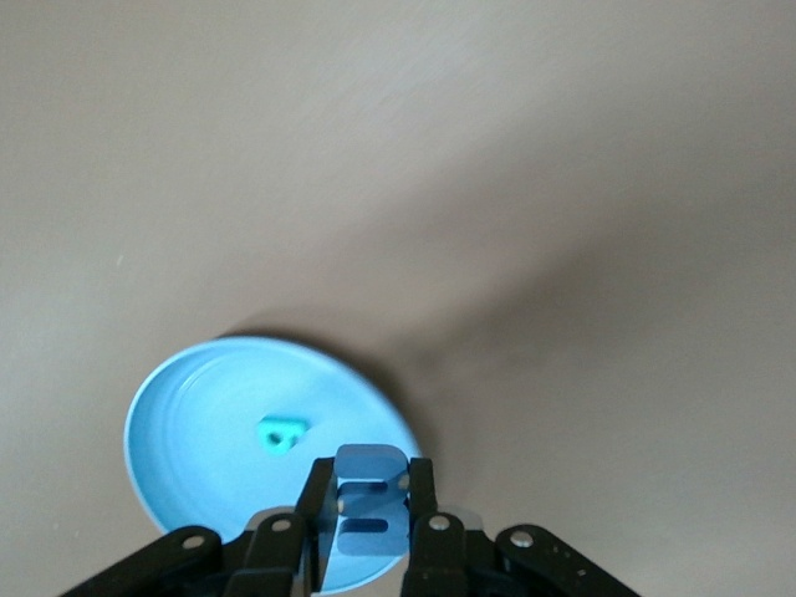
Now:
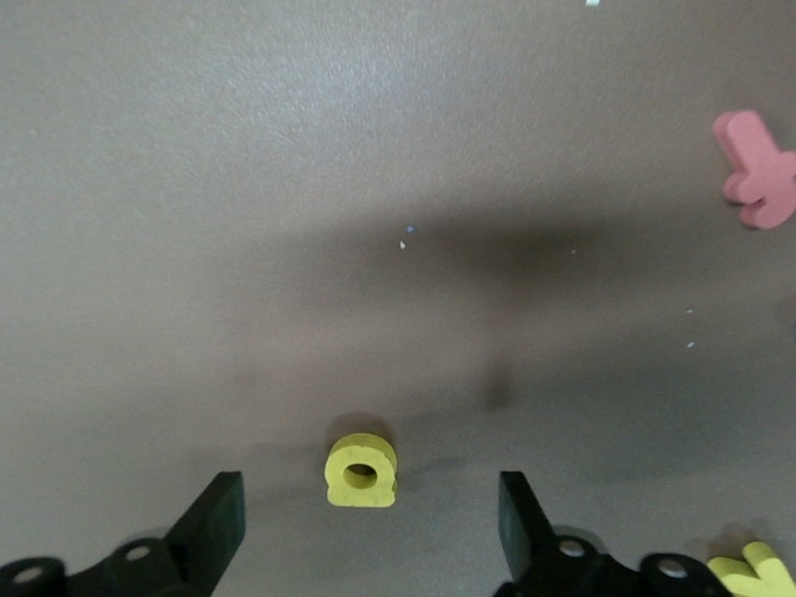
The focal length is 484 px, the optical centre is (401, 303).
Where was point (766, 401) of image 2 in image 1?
out of view
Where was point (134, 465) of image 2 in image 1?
[675, 379]
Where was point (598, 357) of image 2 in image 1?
out of view
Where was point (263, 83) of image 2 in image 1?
[775, 111]
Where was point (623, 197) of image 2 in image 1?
out of view
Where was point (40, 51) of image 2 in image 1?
[624, 135]
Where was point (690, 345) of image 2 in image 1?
out of view
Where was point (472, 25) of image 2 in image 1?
out of view
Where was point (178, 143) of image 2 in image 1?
[714, 164]
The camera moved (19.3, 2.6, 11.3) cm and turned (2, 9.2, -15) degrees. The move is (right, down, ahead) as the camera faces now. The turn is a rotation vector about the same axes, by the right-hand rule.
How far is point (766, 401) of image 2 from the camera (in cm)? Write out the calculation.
In image 1: out of view, so can't triangulate
Estimated depth ≈ 15.7 cm
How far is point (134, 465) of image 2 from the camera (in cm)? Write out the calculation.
In image 1: (675, 379)
Lens distortion: small
Corrected for the turn = (675, 379) rotated by (-2, -9.2, 15) degrees = (554, 445)
Disparity in x = 554 − 134 = 420 px
Pixels from centre = 554 − 401 = 153 px
Depth = (focal length × move right − pixels from centre × move ahead) / disparity = (484 × 19.3 − 153 × 11.3) / 420 = (9341.2 − 1728.9) / 420 = 7612.3 / 420 = 18.1 cm
